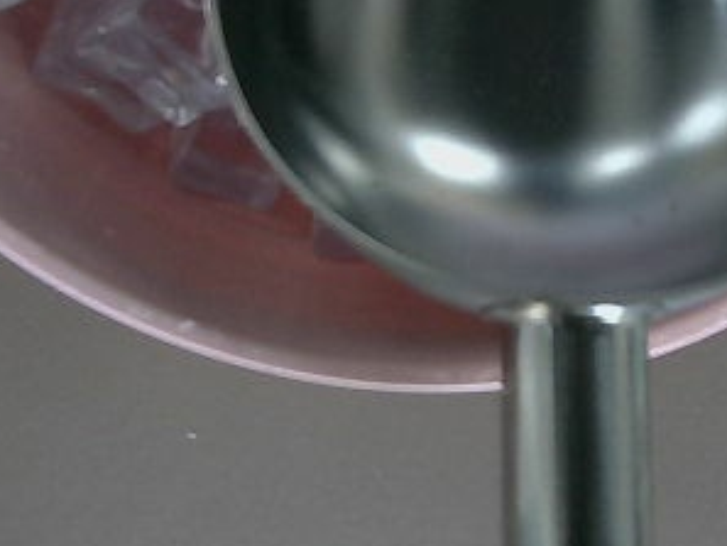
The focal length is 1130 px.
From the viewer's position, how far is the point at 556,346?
4.72 inches

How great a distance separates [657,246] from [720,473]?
0.524ft

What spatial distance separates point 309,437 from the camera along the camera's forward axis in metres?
0.260

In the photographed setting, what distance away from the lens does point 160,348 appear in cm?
25.3

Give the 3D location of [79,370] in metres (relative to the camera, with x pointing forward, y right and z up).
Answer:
(0.252, -0.060, -0.020)

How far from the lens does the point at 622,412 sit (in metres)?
0.117

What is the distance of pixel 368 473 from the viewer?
10.33 inches

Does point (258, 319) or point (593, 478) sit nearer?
point (593, 478)

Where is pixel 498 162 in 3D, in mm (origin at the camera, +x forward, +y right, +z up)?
(137, 16, 13)

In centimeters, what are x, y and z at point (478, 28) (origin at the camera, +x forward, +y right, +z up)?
(14.0, 1.4, 3.1)

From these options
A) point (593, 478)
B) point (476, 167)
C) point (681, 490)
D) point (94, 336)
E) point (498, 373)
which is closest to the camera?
point (593, 478)

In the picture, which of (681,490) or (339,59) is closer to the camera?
(339,59)

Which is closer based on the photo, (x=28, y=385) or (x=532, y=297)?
(x=532, y=297)

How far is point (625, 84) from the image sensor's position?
136 mm

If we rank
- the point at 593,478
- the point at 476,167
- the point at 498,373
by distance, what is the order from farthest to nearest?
1. the point at 498,373
2. the point at 476,167
3. the point at 593,478

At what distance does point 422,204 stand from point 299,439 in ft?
0.432

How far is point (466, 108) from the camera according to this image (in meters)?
0.139

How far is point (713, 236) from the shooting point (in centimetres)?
13.2

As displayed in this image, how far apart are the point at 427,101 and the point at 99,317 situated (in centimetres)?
13.1

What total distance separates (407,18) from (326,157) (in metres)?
0.021

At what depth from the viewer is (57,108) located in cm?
21.2

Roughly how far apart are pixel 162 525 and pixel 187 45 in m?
0.107
